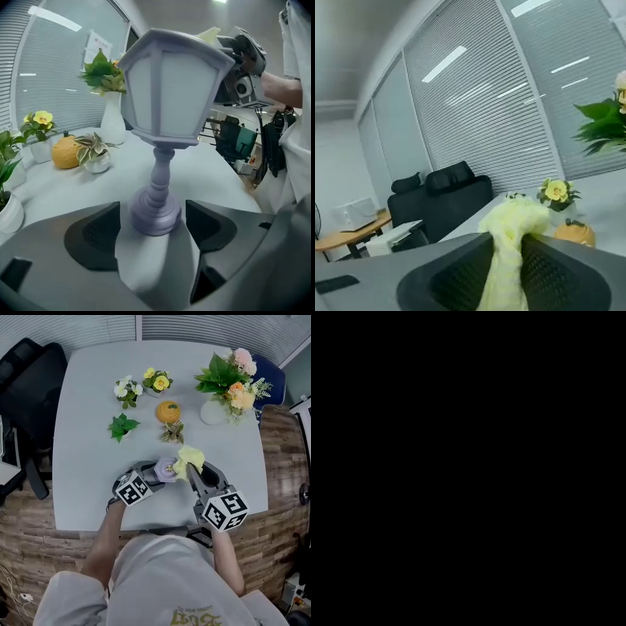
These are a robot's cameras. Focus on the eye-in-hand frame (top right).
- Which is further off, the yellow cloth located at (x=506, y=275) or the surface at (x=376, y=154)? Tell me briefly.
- The surface at (x=376, y=154) is more distant.
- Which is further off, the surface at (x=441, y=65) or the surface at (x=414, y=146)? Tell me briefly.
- The surface at (x=414, y=146) is more distant.
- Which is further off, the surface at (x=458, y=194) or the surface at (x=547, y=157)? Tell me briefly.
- The surface at (x=458, y=194) is more distant.
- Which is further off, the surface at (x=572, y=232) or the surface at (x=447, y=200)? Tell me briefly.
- The surface at (x=447, y=200) is more distant.
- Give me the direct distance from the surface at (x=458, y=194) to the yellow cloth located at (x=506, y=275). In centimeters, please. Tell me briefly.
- I'd say 99.7 cm.
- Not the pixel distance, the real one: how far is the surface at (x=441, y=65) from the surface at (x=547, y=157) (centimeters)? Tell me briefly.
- Roughly 110.4 cm in a straight line.
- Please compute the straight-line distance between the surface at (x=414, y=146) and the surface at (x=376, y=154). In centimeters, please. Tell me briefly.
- It comes to 129.2 cm.
